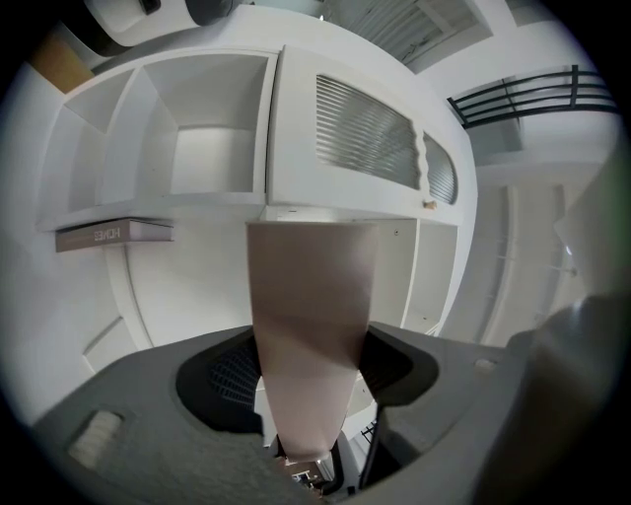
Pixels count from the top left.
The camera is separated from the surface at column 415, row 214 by 11 inches.
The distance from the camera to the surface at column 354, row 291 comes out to 3 inches.
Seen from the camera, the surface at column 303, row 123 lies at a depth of 6 inches.
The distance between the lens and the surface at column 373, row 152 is 9 inches.
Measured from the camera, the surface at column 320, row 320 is 3 inches away.
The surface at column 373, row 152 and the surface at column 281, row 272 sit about 10 inches from each other.
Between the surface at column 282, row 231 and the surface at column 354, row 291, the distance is 2 inches.
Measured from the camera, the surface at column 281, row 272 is 3 inches away.
